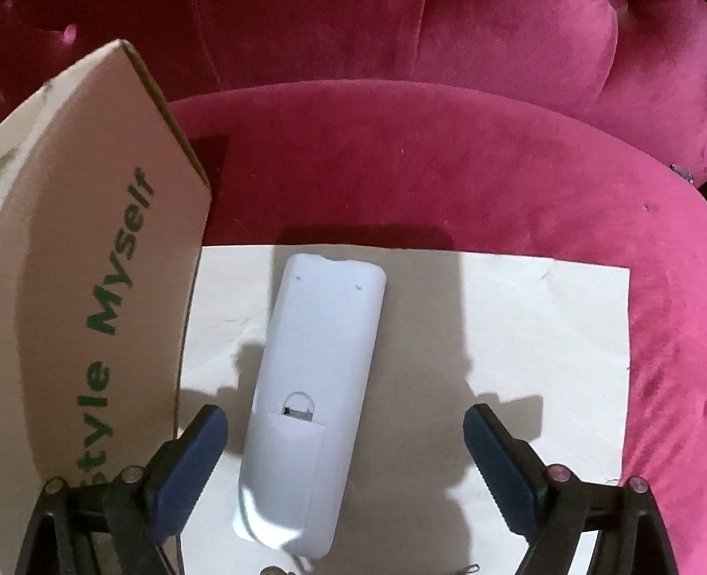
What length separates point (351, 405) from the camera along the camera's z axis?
121 millimetres

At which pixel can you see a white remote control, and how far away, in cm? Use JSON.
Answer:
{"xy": [312, 400], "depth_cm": 12.0}

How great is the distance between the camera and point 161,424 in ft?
0.38

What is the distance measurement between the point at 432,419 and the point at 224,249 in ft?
0.45

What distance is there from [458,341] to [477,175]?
107mm

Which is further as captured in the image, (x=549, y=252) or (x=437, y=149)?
(x=437, y=149)

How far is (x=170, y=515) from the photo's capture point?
57 millimetres

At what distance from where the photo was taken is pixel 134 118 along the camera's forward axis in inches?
3.51

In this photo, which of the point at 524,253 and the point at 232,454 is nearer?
the point at 232,454

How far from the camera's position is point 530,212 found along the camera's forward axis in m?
0.17

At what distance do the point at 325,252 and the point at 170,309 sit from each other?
0.08 meters

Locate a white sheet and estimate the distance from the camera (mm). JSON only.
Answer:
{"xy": [535, 333], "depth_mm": 139}

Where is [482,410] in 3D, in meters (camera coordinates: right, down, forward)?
(0.046, 0.042, 0.100)

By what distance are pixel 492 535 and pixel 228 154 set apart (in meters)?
0.27

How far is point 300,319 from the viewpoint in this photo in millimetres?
132

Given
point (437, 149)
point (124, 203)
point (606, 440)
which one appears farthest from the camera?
point (437, 149)

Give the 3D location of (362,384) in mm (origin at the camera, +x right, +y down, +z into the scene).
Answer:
(4, 40, 126)

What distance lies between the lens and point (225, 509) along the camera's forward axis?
0.386 ft

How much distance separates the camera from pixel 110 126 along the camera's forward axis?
0.08m
